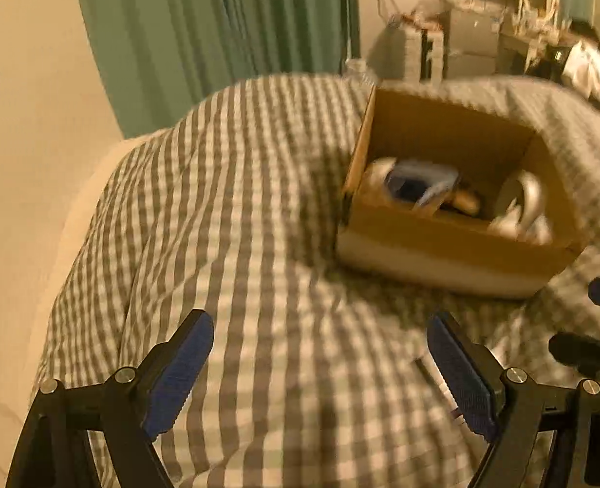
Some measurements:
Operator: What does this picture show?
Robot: A gripper is held over a bed with checked bedding, where an open cardboard box with several items inside sits near a green curtain.
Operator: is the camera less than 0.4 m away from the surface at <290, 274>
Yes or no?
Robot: Yes
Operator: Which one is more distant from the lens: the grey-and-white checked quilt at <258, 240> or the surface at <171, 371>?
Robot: grey-and-white checked quilt at <258, 240>
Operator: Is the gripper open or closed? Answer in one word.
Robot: Open
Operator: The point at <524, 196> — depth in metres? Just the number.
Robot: 0.243
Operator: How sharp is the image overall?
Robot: Somewhat blurry
